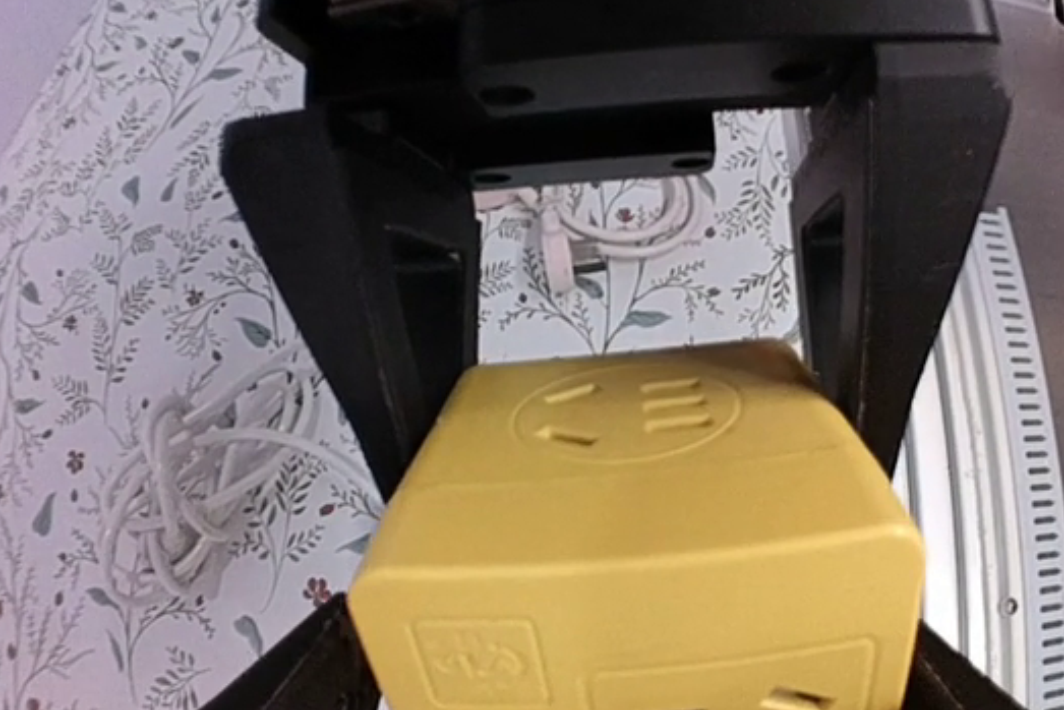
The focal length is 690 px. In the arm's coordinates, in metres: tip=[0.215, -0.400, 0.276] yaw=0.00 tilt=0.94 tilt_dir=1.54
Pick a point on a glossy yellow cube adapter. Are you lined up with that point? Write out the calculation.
Glossy yellow cube adapter: at (645, 562)
Going straight down, the gripper lands at: (612, 641)
Error right in the image ≈ 0.002 m
Error up in the image ≈ 0.008 m
Image right, in the arm's axes = (cos(yaw), sin(yaw)) = (cos(0.00), sin(0.00)) = (1.000, 0.000)
Image up, in the arm's axes = (-sin(yaw), cos(yaw)) = (0.000, 1.000)
Move = error right × image right + error up × image up = 0.002 × (1.000, 0.000) + 0.008 × (0.000, 1.000) = (0.002, 0.008) m
Target = tip + move = (0.215, -0.400) + (0.002, 0.008) = (0.217, -0.392) m
Length of the move = √(0.002² + 0.008²) = 0.008 m
Lined up (within 0.02 m)? 0.008 < 0.02, so yes
